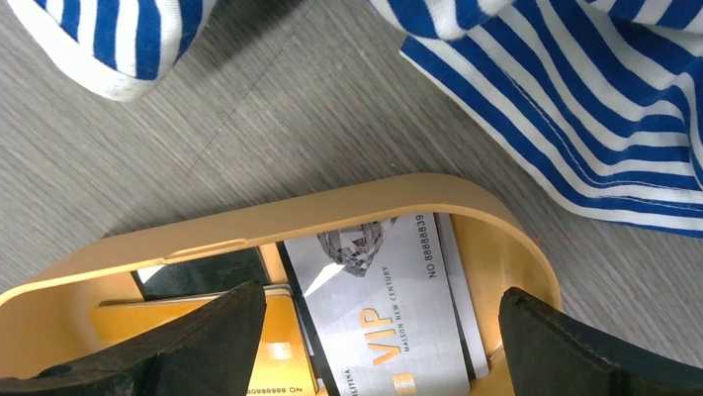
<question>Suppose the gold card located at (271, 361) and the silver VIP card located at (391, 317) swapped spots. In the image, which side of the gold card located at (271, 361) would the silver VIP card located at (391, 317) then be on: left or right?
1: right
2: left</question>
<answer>2</answer>
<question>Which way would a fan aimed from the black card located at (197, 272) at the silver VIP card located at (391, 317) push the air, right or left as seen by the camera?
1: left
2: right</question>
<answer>2</answer>
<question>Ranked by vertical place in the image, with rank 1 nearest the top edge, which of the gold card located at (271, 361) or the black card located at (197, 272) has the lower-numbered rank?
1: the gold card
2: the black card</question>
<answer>2</answer>
